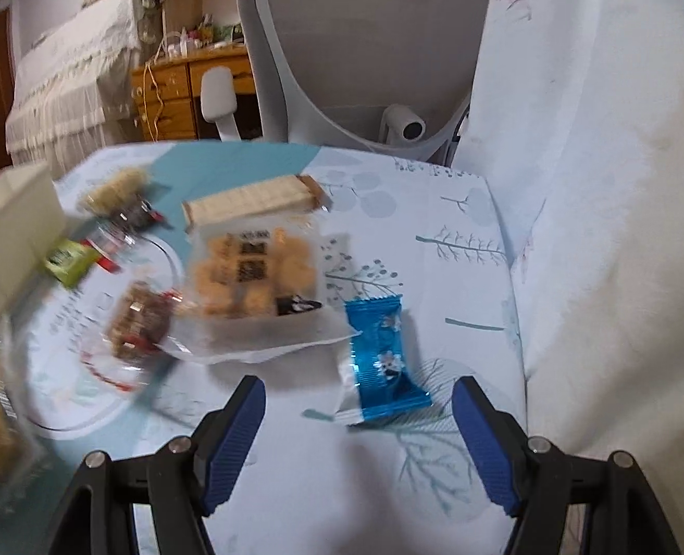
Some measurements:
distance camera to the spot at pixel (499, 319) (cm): 20.9
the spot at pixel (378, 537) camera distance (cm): 11.6
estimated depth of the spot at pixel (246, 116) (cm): 139.7
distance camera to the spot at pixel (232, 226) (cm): 20.9
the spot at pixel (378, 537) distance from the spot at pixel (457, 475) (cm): 5.3
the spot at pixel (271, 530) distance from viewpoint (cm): 11.6
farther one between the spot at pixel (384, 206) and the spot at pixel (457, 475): spot at pixel (384, 206)
